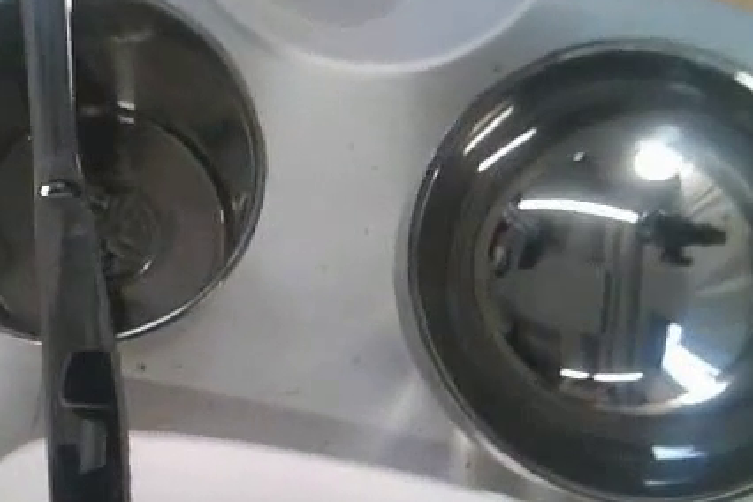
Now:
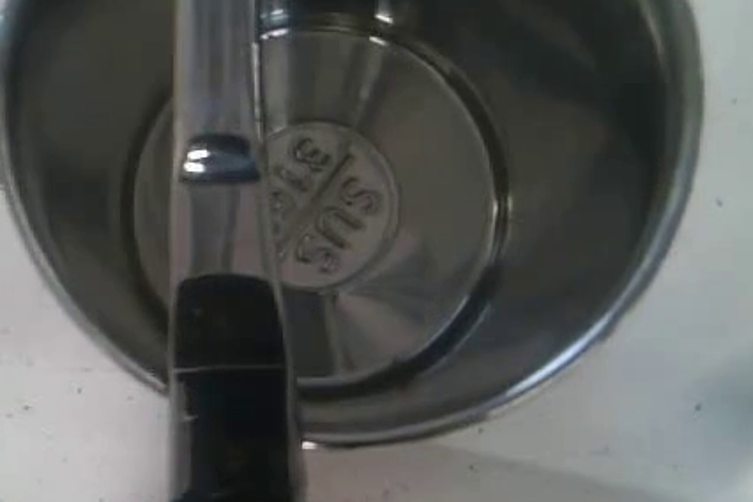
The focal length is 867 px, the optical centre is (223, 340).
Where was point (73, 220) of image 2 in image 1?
out of view
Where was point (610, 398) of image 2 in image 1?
[301, 356]
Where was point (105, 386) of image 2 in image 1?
out of view
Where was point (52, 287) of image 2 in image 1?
out of view
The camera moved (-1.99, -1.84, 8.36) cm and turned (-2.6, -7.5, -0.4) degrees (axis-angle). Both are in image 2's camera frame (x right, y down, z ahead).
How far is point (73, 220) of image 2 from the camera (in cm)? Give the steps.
Same point in image 1: out of view, so can't triangulate
Depth ≈ 11.9 cm
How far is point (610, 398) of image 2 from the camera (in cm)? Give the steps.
Same point in image 1: (301, 356)
Lens distortion: small
With the camera's turn undone = (301, 356) rotated by (2.6, 7.5, 0.4) degrees = (418, 317)
Disparity in x = 418 - 610 = -192 px
Pixels from centre = 418 - 223 = 195 px
Depth = (focal length × move right - pixels from centre × move ahead) / disparity = (867 × (-1.99) - 195 × 8.36) / (-192) = (-1725.33 - 1630.2) / (-192) = -3355.53 / (-192) = 17.5 cm
